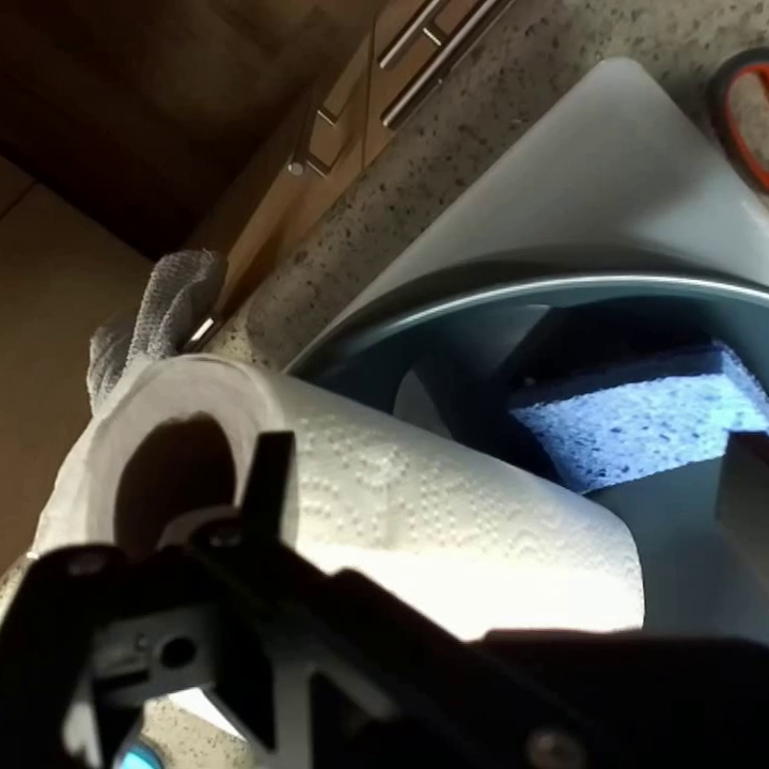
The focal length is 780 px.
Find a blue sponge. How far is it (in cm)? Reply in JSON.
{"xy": [631, 420], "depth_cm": 35.8}
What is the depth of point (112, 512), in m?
0.199
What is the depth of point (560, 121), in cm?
32.4
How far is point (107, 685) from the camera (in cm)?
10.5
